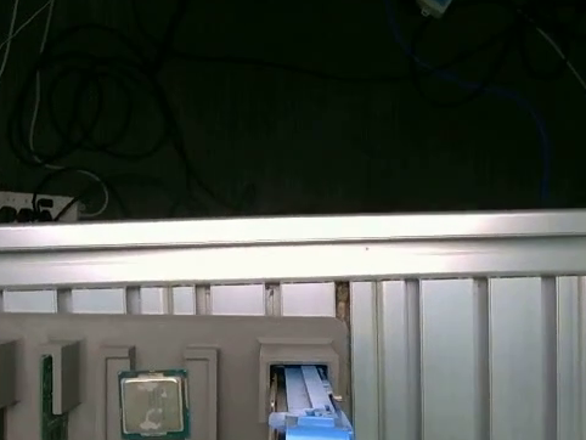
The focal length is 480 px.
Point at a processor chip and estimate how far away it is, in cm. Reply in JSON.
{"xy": [155, 404], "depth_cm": 25.6}
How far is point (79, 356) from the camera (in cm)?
26.2
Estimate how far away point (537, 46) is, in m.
1.101
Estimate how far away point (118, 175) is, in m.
1.096
